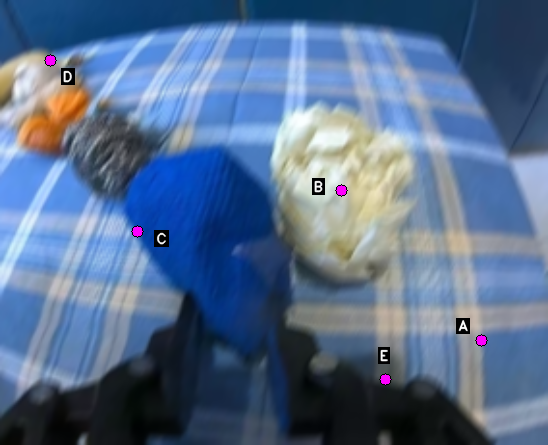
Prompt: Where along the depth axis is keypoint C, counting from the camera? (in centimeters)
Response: 10.9

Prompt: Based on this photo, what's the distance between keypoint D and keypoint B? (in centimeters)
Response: 30.7

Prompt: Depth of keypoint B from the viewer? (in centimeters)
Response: 11.4

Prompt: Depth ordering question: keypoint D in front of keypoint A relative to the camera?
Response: no

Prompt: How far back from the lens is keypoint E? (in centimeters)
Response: 11.2

